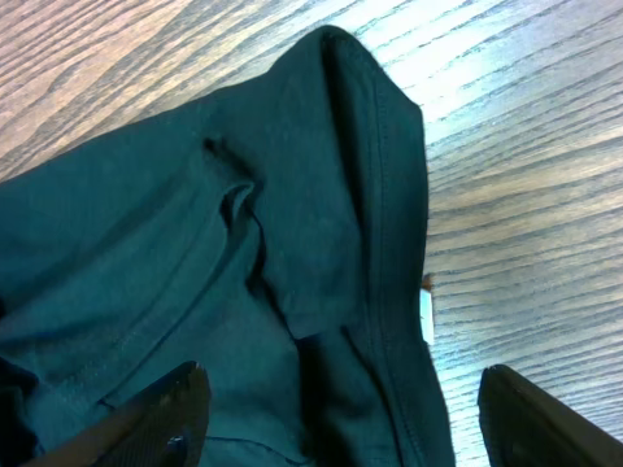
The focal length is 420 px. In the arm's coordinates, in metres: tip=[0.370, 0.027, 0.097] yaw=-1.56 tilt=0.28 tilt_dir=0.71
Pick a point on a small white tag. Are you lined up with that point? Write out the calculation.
Small white tag: at (426, 299)
Going straight down, the gripper lands at: (383, 266)
Gap right in the picture ≈ 0.020 m
Gap up in the picture ≈ -0.016 m
Picture right, in the arm's axes = (cos(yaw), sin(yaw)) = (cos(-1.56), sin(-1.56)) = (0.011, -1.000)
Picture up, in the arm's axes = (-sin(yaw), cos(yaw)) = (1.000, 0.011)
Move = gap right * picture right + gap up * picture up = 0.020 * (0.011, -1.000) + (-0.016) * (1.000, 0.011) = (-0.016, -0.020) m
Target = tip + move = (0.370, 0.027) + (-0.016, -0.020) = (0.354, 0.007) m
Distance to move = sqrt((-0.016)^2 + (-0.020)^2) = 0.026 m
Lined up (within 0.02 m)? 0.026 >= 0.02, so no
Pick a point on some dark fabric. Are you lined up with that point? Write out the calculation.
Dark fabric: at (209, 241)
Going straight down, the gripper lands at: (383, 266)
Gap right in the picture ≈ -0.079 m
Gap up in the picture ≈ 0.009 m
Picture right, in the arm's axes = (cos(yaw), sin(yaw)) = (cos(-1.56), sin(-1.56)) = (0.011, -1.000)
Picture up, in the arm's axes = (-sin(yaw), cos(yaw)) = (1.000, 0.011)
Move = gap right * picture right + gap up * picture up = -0.079 * (0.011, -1.000) + 0.009 * (1.000, 0.011) = (0.008, 0.079) m
Target = tip + move = (0.370, 0.027) + (0.008, 0.079) = (0.378, 0.106) m
Distance to move = sqrt(0.008^2 + 0.079^2) = 0.079 m
Lined up (within 0.02 m)? 0.079 >= 0.02, so no
